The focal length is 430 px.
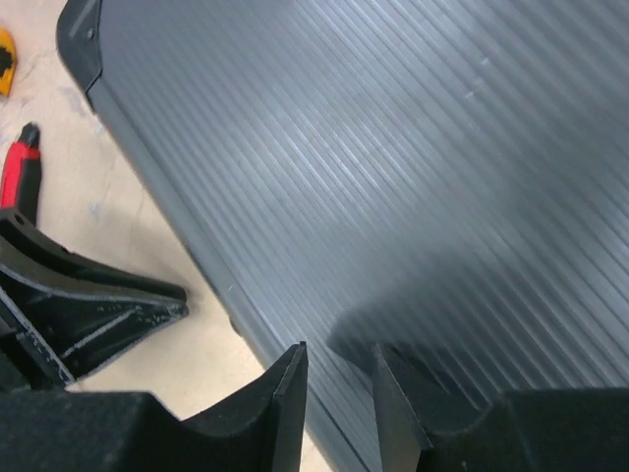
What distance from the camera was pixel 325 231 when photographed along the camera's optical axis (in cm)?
15.9

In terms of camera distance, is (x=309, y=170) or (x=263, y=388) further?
(x=309, y=170)

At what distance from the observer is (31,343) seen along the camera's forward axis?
0.251 meters

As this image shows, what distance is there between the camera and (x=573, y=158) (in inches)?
4.63

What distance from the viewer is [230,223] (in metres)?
0.180

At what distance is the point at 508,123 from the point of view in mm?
126

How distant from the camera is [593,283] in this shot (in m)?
0.117

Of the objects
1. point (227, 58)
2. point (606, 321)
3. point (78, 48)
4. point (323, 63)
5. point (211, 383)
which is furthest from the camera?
point (211, 383)

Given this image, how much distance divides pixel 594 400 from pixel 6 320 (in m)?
0.284

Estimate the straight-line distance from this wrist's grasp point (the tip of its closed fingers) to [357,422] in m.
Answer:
0.035

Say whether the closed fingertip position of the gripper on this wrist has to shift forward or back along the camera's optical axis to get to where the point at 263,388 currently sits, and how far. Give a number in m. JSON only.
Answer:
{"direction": "back", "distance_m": 0.052}

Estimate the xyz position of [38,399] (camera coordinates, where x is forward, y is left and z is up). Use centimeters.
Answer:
(3.5, 2.2, -1.3)

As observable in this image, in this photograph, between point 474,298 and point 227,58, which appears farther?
point 227,58

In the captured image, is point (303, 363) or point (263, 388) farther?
point (303, 363)

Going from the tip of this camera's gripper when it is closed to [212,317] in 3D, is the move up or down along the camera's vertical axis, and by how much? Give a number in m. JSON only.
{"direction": "down", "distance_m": 0.022}

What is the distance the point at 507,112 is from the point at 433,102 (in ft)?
0.076

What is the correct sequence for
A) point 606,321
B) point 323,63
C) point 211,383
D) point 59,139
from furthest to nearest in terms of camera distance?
point 59,139 → point 211,383 → point 323,63 → point 606,321

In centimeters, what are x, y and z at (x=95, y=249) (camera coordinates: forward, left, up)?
(38.1, 18.8, -1.1)

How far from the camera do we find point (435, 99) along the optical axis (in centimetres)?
13.6

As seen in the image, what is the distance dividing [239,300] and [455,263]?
91mm

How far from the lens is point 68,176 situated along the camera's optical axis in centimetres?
39.0

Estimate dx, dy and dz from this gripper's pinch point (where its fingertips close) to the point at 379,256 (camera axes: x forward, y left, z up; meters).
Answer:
(0.004, -0.014, 0.031)

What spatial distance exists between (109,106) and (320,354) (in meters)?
0.153

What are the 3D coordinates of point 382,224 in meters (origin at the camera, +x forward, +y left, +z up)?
(0.148, -0.024, 0.004)

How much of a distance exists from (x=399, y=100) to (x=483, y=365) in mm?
92

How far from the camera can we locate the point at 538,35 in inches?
4.73
